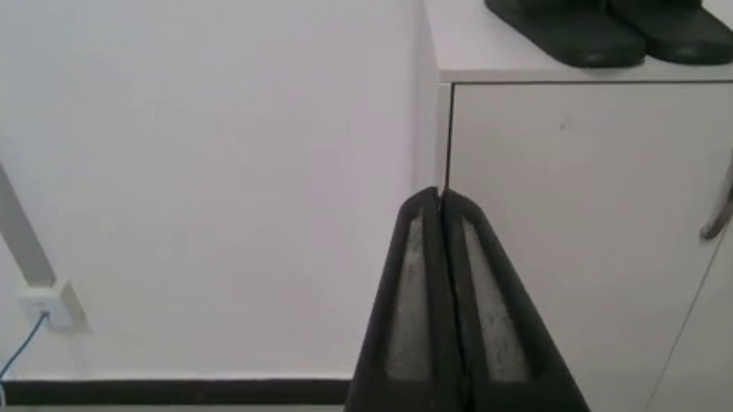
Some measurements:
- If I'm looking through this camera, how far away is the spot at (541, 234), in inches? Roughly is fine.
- 20 in.
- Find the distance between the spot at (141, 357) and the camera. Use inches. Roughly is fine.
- 40 in.
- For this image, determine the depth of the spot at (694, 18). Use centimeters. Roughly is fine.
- 46 cm.
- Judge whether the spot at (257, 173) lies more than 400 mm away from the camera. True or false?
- True.
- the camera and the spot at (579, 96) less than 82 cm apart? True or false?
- True.
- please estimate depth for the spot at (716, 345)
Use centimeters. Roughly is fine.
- 60 cm.
